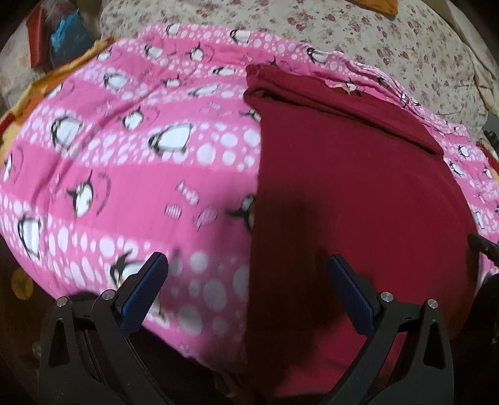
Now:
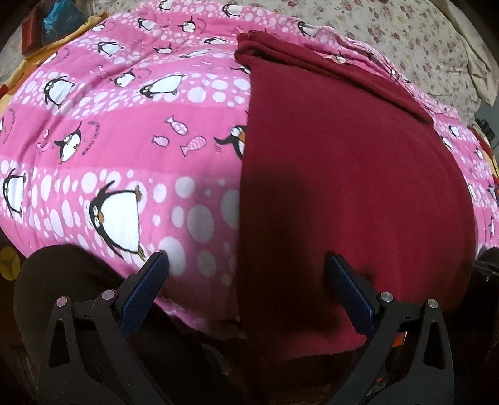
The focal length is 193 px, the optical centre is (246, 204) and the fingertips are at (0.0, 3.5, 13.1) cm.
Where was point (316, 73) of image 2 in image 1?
[326, 114]
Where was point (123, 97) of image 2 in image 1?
[132, 148]
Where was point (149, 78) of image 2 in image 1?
[157, 122]
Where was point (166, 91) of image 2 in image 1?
[175, 147]
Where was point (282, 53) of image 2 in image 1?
[293, 92]
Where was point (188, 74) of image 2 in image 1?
[196, 124]
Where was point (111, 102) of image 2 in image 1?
[120, 150]
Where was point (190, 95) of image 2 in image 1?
[199, 154]
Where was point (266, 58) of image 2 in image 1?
[276, 98]
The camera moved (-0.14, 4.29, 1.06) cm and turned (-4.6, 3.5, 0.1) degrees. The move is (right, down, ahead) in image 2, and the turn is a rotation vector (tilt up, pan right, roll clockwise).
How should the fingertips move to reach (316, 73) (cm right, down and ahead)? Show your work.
In image 1: (326, 114)
Lens distortion: too large to triangulate
Estimated depth: about 20.8 cm
Right of the camera: about 9.6 cm
Down from the camera: about -18.0 cm
Offset = (right, down, depth) - fingertips = (9.6, -18.0, 20.8) - (0.0, 3.5, 13.1) = (9.6, -21.5, 7.7) cm
Between the fingers? no
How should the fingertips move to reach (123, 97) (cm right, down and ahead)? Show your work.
In image 1: (132, 148)
Lens distortion: too large to triangulate
Estimated depth: about 16.0 cm
Right of the camera: about -13.9 cm
Down from the camera: about -12.1 cm
Offset = (right, down, depth) - fingertips = (-13.9, -12.1, 16.0) - (0.0, 3.5, 13.1) = (-13.9, -15.6, 2.9) cm
Between the fingers? no
